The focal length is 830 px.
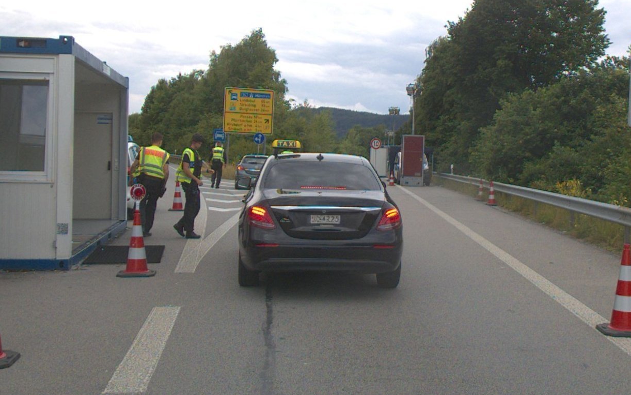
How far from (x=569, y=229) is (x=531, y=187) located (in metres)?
6.60

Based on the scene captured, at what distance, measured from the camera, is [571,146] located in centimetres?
2758

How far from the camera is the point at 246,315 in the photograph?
26.0ft

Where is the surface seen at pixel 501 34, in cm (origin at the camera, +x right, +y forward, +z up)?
(1018, 4479, 845)

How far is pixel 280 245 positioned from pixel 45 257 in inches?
145

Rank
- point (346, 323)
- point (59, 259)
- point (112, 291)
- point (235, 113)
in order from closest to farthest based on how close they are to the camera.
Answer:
point (346, 323) < point (112, 291) < point (59, 259) < point (235, 113)

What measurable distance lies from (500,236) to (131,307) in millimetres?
9592

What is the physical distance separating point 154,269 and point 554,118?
2072cm

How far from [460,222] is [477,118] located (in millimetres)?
28572

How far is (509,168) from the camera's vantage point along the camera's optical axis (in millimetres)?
29141

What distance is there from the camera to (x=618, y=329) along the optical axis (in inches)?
290

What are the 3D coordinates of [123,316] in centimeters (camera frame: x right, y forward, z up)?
(-175, 778, -103)

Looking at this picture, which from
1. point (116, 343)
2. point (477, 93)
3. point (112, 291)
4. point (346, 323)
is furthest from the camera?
point (477, 93)

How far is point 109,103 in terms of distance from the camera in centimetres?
1634

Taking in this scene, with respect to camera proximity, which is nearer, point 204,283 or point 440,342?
point 440,342

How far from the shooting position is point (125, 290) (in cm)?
931

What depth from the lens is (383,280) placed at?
954 cm

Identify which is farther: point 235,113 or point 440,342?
point 235,113

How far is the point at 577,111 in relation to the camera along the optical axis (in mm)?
27858

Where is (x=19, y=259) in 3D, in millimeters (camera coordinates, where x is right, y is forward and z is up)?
(-3672, 10613, -729)

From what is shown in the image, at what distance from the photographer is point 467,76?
1835 inches

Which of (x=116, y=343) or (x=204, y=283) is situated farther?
(x=204, y=283)

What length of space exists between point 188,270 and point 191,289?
55.5 inches
